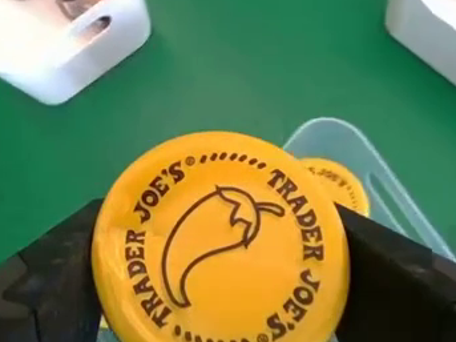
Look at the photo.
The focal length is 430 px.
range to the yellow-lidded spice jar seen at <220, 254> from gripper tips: 3 cm
